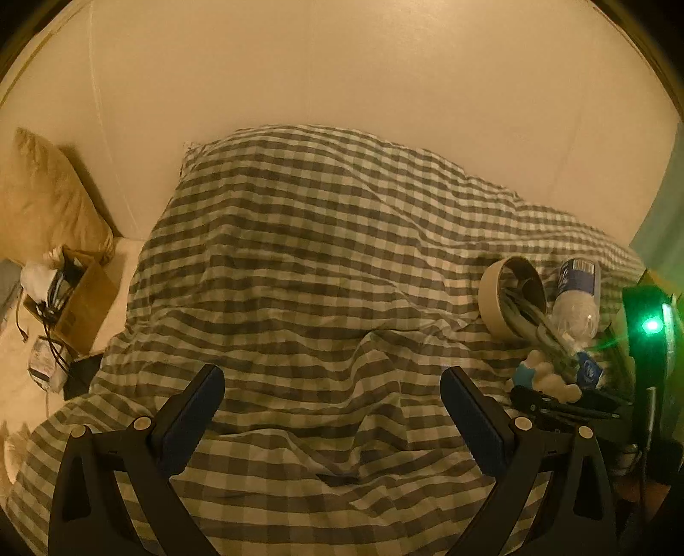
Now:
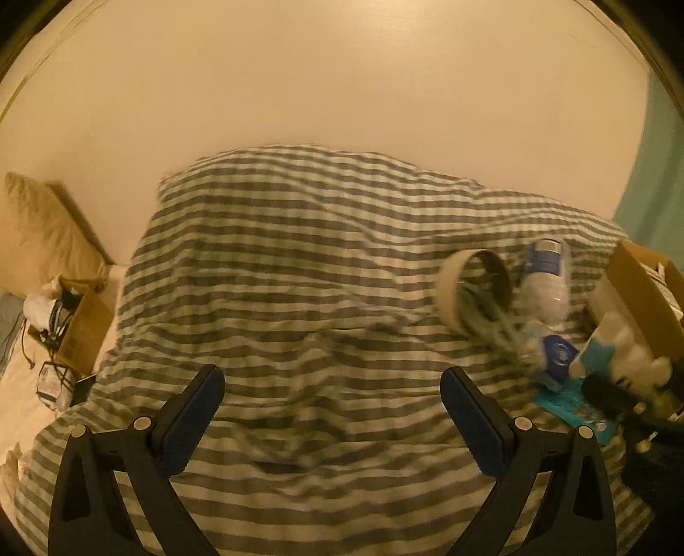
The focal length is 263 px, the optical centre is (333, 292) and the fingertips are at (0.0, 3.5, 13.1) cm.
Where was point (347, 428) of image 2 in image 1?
[405, 437]
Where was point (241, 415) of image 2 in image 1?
[287, 422]
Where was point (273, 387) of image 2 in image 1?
[326, 391]
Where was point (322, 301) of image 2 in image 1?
[375, 298]
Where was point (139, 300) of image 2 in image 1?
[158, 279]
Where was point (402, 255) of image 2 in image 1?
[451, 257]
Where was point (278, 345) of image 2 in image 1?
[328, 343]
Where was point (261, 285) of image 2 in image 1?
[309, 274]
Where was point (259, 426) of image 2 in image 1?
[310, 435]
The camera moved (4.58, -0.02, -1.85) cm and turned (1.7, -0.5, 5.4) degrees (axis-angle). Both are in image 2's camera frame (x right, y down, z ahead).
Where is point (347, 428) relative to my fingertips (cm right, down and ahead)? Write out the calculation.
Same point in image 1: (405, 437)
Lens distortion: too large to triangulate
Estimated depth ≈ 15.9 cm
Right of the camera ≈ 1.0 cm
Down from the camera ≈ 9.1 cm
From the fingertips = (right, down, depth) − fingertips = (1.0, 9.1, 15.9) − (0.0, 3.5, 13.1) = (1.0, 5.6, 2.8) cm
If I closed now, would that point be between the fingertips? no
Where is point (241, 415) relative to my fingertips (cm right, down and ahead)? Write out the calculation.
Same point in image 1: (287, 422)
Lens distortion: too large to triangulate
Estimated depth ≈ 15.9 cm
Right of the camera ≈ -6.3 cm
Down from the camera ≈ 8.4 cm
From the fingertips = (right, down, depth) − fingertips = (-6.3, 8.4, 15.9) − (0.0, 3.5, 13.1) = (-6.3, 4.9, 2.8) cm
If I closed now, would that point be between the fingertips? no
